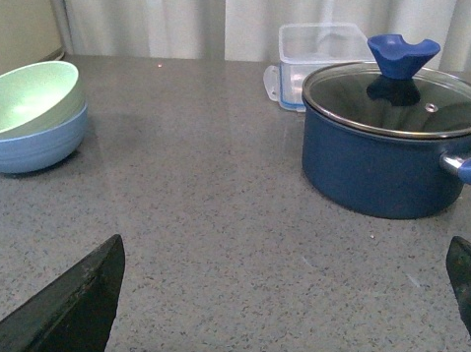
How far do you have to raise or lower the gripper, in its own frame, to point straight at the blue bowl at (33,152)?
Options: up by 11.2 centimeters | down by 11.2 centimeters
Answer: down by 11.2 centimeters
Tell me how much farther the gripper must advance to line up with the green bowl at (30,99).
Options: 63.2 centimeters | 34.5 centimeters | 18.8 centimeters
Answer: 34.5 centimeters
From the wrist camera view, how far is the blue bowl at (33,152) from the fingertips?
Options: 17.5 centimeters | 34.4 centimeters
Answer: 34.4 centimeters
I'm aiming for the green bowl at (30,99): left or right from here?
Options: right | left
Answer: left
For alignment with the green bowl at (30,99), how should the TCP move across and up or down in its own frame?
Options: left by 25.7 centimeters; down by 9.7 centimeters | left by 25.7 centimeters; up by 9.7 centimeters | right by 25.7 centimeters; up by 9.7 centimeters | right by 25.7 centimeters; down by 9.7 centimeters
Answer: left by 25.7 centimeters; down by 9.7 centimeters
